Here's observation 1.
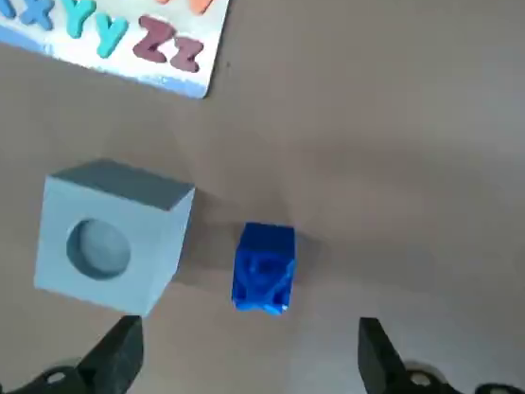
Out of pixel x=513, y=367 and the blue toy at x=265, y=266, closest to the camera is the blue toy at x=265, y=266.
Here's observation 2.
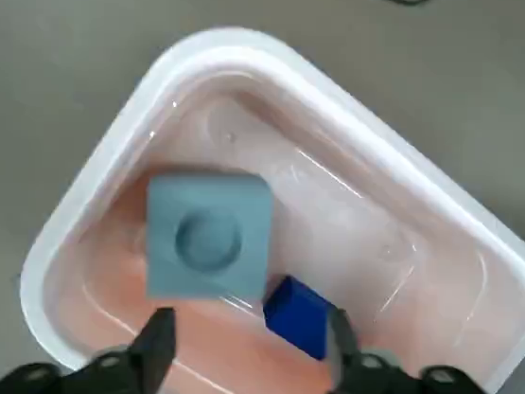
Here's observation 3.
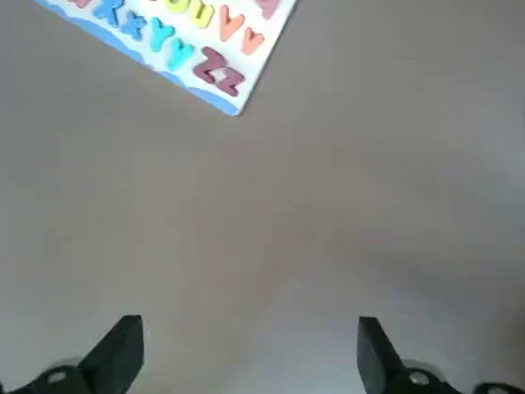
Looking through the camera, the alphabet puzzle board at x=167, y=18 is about forty centimetres away.
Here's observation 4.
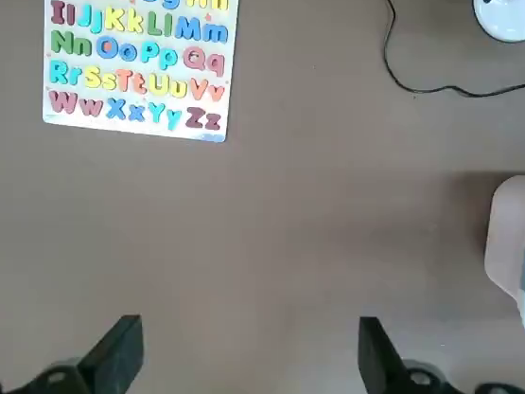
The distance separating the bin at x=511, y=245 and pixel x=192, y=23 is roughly fifty-nine centimetres.
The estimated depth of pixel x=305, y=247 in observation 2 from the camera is thirty-eight centimetres.
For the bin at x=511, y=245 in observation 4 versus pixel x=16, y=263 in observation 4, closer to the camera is the bin at x=511, y=245 in observation 4.
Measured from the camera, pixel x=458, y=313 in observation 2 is thirty-four centimetres away.
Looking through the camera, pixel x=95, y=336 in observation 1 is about thirty-eight centimetres away.
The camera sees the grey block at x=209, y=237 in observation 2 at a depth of thirty-one centimetres.
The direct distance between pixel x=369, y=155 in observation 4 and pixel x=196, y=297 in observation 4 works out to thirty-nine centimetres.
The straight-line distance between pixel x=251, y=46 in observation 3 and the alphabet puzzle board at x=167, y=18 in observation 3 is ten centimetres.
